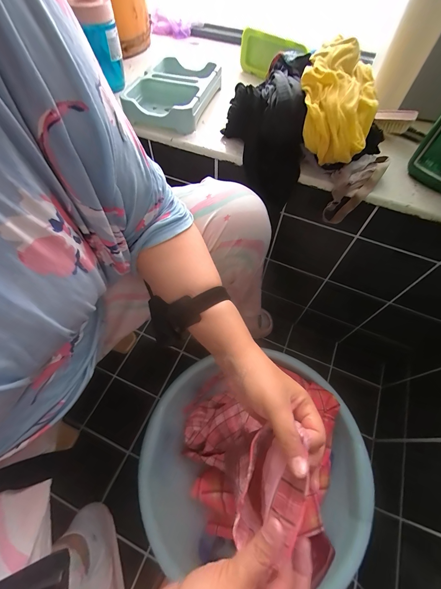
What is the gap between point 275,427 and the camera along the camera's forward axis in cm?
24.5

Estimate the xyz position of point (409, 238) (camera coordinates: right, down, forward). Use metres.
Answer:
(0.332, -0.097, 0.441)

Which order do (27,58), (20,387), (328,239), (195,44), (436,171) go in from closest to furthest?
(27,58), (20,387), (436,171), (328,239), (195,44)

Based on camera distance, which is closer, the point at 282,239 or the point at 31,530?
the point at 31,530

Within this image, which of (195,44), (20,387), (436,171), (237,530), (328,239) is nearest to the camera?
(20,387)

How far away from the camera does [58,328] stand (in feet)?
0.700

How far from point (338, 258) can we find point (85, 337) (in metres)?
0.486

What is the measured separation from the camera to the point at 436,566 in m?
0.406

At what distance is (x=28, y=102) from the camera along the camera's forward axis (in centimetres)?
14.9

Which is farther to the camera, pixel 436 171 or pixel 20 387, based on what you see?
pixel 436 171

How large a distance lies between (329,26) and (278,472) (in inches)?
26.30

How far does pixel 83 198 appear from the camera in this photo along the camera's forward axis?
0.204 m

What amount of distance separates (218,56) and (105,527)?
1157 millimetres

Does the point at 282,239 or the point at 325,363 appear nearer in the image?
the point at 282,239

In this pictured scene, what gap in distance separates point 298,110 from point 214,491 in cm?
66.5

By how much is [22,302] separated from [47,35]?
0.163m

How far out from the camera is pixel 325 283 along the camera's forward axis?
631 mm

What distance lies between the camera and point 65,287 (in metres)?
0.207

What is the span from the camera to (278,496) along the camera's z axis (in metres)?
0.235

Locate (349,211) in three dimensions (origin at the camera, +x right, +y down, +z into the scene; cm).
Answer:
(22.3, -14.3, 43.6)

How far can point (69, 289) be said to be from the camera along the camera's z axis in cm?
21.2

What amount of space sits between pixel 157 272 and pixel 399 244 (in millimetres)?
435

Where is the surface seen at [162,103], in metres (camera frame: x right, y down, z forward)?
(-0.117, -0.381, 0.505)
